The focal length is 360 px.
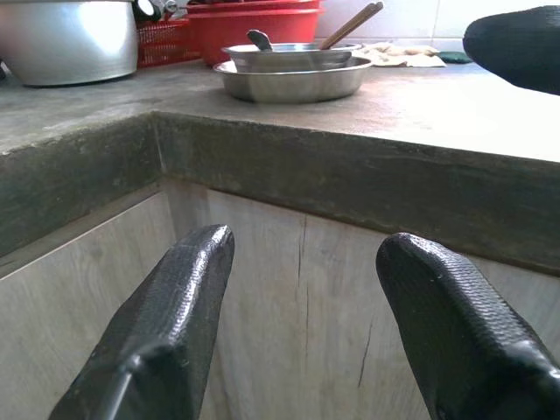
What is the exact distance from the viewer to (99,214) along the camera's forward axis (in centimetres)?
35.0

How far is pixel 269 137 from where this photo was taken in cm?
31.6

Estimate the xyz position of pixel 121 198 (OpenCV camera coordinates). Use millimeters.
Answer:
(-168, -13, 369)

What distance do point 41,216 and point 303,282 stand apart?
0.27 metres

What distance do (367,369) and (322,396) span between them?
114 millimetres

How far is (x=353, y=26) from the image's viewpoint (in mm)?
311

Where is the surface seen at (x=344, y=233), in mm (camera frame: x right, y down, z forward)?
(61, 22, 352)

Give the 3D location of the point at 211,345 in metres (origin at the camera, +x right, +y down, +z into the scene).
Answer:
(-0.016, 0.030, 0.079)

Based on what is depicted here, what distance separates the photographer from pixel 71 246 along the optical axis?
1.083 feet

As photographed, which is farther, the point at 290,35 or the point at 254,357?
the point at 290,35

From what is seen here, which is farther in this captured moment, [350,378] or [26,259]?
[350,378]

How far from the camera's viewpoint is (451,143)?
25.5cm

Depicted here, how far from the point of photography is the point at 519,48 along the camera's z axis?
0.476 ft

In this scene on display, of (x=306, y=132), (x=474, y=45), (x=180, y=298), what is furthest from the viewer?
(x=306, y=132)

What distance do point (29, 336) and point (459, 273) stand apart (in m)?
0.37

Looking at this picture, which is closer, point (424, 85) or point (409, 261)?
point (409, 261)

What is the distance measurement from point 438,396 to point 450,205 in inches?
8.47

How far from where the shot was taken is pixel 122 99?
1.446 ft

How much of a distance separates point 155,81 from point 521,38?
20.70 inches

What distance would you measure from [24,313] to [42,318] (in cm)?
1.9

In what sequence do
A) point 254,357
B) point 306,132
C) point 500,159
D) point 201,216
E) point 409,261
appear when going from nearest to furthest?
point 409,261 → point 500,159 → point 306,132 → point 201,216 → point 254,357

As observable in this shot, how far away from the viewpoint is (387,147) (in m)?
0.27

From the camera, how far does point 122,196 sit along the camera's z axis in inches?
14.53
